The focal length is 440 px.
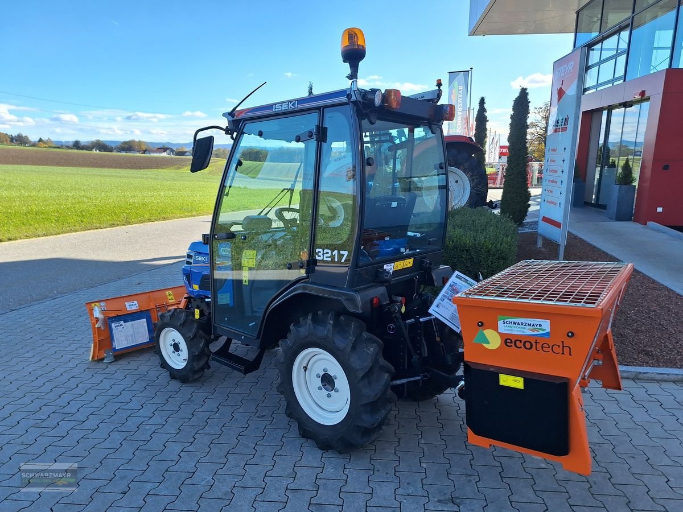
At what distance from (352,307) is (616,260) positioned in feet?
19.3

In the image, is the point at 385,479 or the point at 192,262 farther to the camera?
the point at 192,262

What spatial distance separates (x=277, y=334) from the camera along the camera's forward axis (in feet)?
11.6

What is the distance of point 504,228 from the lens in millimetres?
6465

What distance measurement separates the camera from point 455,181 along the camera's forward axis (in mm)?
9602

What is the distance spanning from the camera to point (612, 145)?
12.3 meters

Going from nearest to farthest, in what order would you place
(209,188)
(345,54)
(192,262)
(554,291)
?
(554,291), (345,54), (192,262), (209,188)

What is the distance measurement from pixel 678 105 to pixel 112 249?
1352cm

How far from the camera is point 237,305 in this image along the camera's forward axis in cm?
363

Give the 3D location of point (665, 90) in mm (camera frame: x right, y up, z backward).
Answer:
(7070, 3613, -9523)

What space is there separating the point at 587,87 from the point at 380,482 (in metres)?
15.3

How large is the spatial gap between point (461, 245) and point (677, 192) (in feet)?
24.6

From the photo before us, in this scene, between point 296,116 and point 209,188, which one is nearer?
point 296,116

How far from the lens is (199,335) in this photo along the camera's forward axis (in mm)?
3816

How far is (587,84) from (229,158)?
14.6 m

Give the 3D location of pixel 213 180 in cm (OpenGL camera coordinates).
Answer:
(-1081, 635, -3672)

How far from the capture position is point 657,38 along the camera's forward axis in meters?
10.4

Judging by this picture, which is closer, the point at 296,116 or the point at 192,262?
the point at 296,116

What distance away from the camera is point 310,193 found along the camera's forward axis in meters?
3.03

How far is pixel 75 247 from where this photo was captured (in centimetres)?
1098

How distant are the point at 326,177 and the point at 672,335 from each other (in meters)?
4.13

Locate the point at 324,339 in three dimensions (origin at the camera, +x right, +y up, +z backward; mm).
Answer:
(-112, -540, -2803)

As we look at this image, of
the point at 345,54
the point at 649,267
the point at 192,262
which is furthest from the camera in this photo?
the point at 649,267
